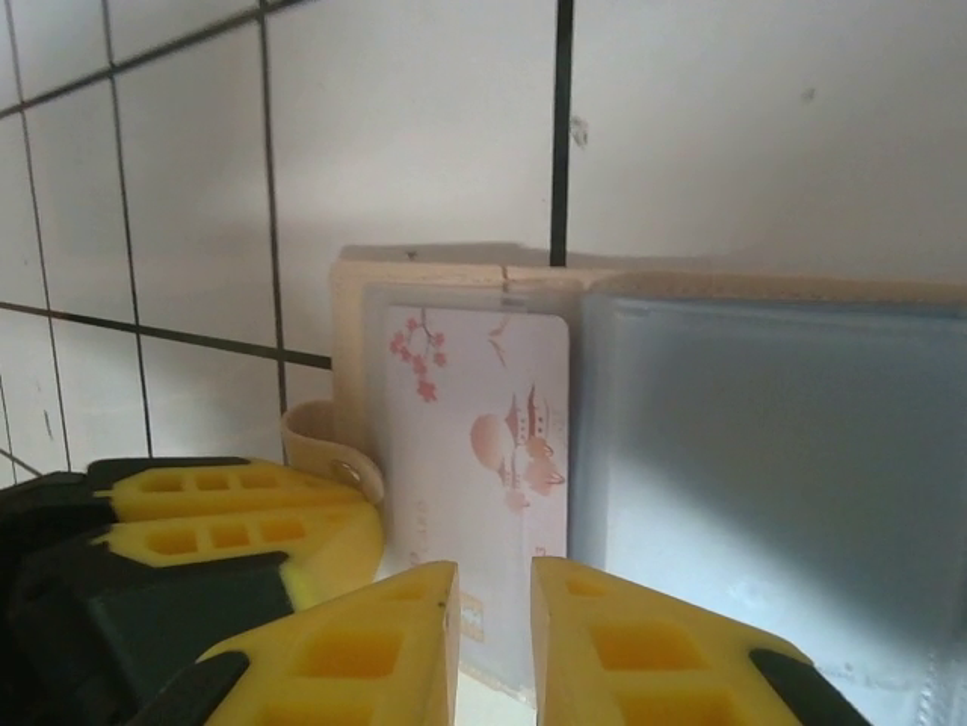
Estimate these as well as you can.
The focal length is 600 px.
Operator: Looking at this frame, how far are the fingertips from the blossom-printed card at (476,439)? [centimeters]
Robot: 4.6 centimeters
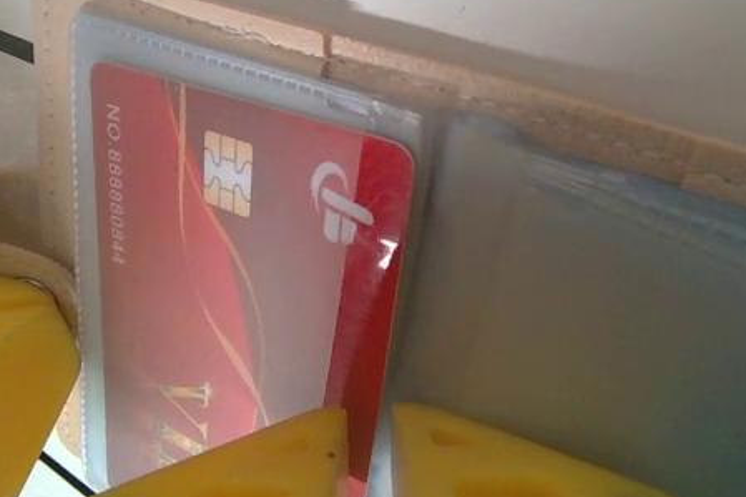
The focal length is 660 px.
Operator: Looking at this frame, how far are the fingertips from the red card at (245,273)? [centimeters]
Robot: 3.0 centimeters
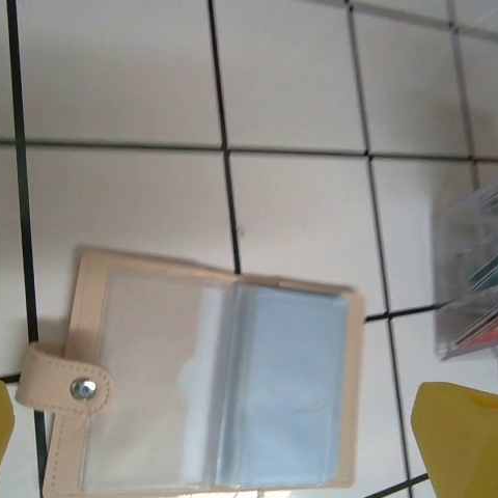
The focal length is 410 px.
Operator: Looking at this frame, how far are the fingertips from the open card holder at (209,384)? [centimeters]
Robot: 10.3 centimeters
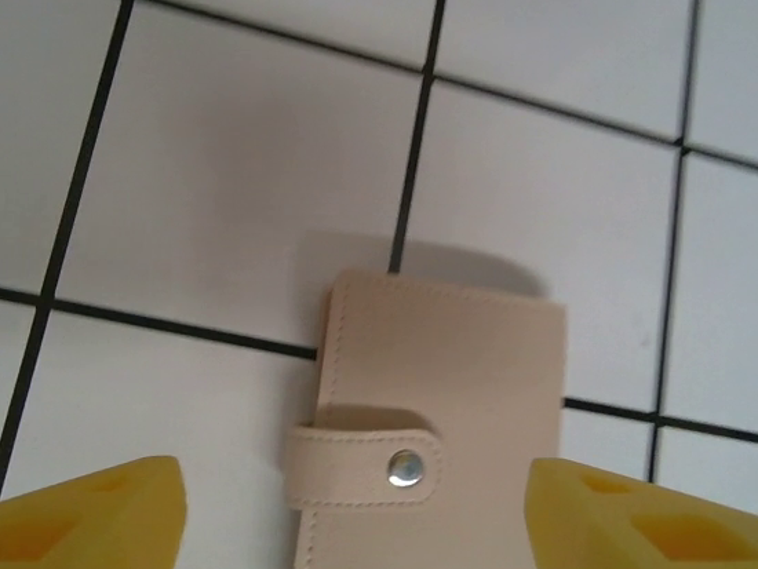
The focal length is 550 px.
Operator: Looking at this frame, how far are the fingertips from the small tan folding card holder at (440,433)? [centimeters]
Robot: 7.0 centimeters
